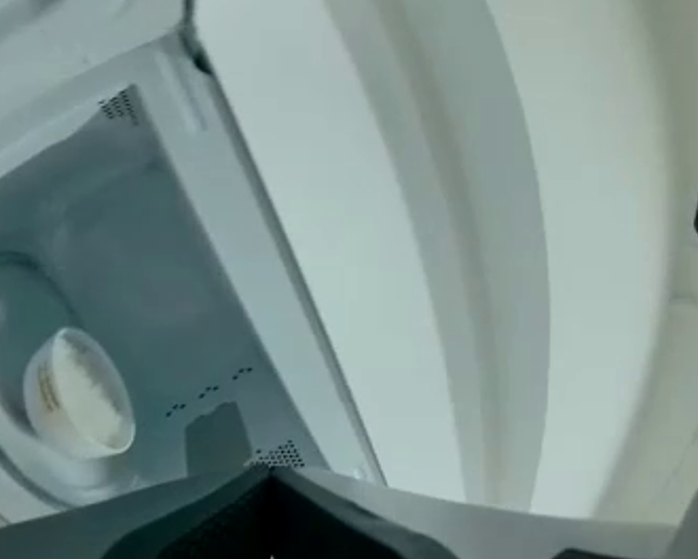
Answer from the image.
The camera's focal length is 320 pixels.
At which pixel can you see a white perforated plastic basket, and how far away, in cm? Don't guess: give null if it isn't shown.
null
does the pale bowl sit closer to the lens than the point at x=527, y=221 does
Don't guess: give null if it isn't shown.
yes
